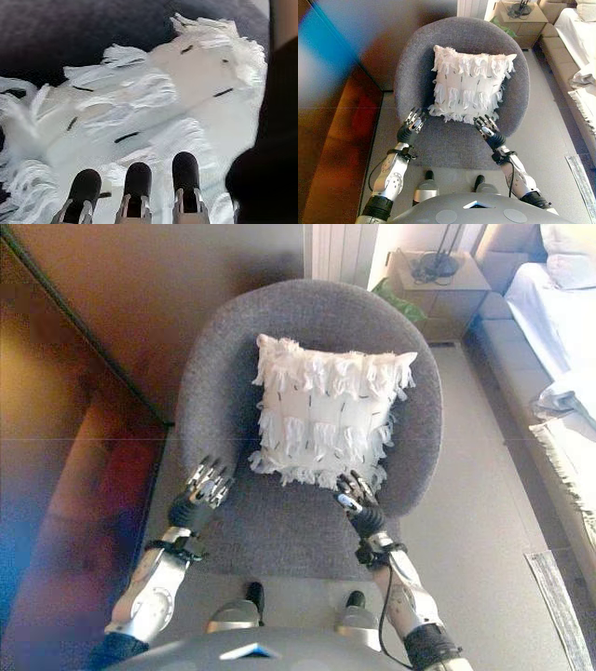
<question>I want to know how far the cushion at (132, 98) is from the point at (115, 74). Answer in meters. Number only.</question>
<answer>0.048</answer>
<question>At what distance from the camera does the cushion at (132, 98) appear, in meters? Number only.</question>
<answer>0.382</answer>
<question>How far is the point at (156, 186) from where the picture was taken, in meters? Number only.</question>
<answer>0.338</answer>
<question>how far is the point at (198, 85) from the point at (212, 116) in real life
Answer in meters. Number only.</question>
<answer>0.043</answer>
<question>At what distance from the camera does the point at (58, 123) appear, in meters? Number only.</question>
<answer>0.387</answer>
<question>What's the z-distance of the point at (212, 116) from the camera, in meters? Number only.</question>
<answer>0.368</answer>
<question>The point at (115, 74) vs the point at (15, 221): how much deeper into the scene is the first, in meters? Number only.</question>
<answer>0.059</answer>
